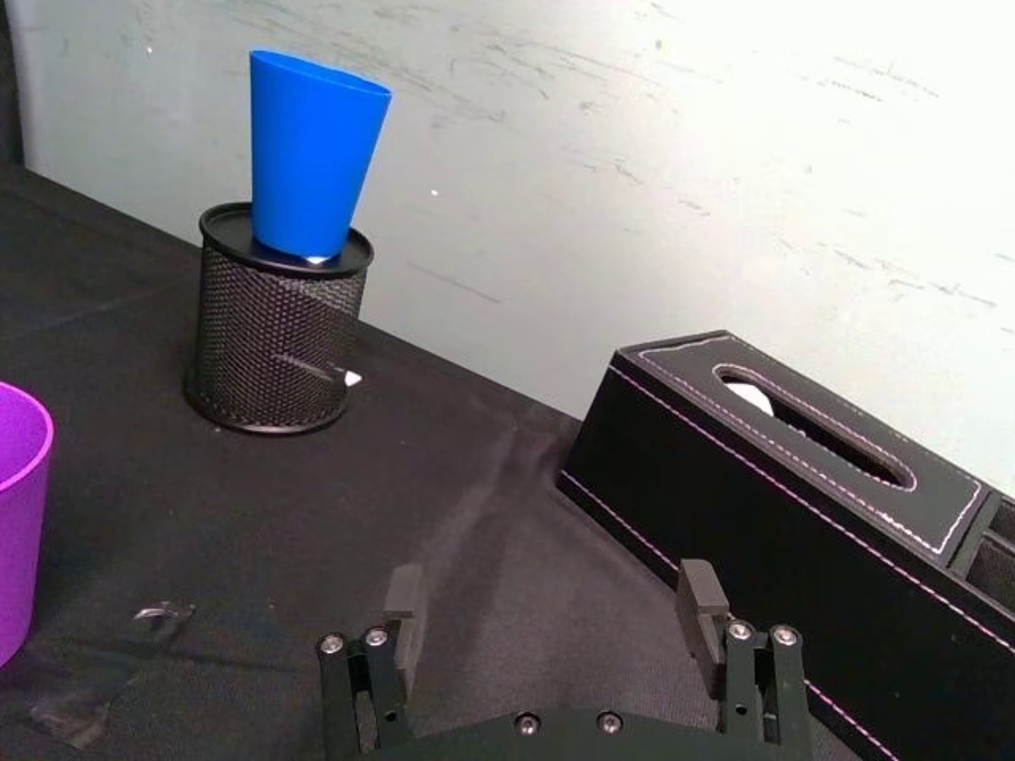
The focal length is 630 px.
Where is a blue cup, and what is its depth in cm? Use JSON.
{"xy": [314, 114], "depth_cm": 26.2}
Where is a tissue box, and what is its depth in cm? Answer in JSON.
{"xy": [836, 530], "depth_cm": 26.5}
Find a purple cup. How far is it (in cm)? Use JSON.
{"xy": [26, 424], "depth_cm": 18.7}
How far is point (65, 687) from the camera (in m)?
0.195
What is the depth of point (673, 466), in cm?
31.4
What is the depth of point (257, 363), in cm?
30.5
